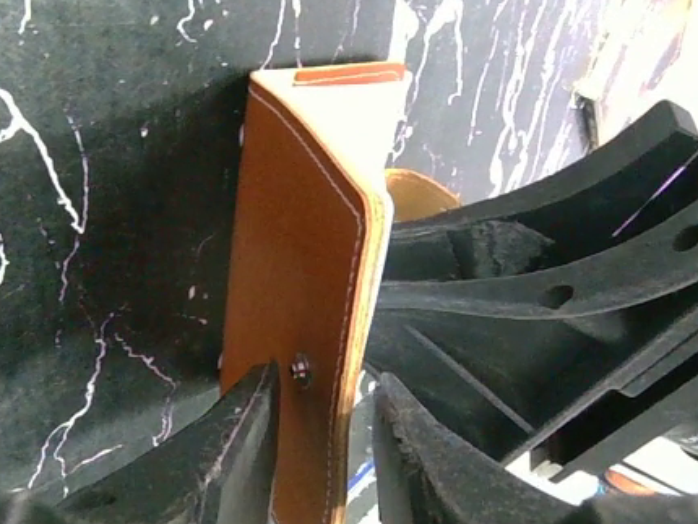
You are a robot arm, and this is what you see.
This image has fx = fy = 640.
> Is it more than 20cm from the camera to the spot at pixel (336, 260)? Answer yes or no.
No
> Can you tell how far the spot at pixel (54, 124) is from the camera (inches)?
~4.9in
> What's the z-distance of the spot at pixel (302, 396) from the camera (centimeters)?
~14.9cm
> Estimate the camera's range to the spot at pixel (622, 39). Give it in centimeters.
~48.4cm
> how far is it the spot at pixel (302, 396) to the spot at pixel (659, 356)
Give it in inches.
~3.5in
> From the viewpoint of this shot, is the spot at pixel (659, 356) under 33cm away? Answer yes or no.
Yes
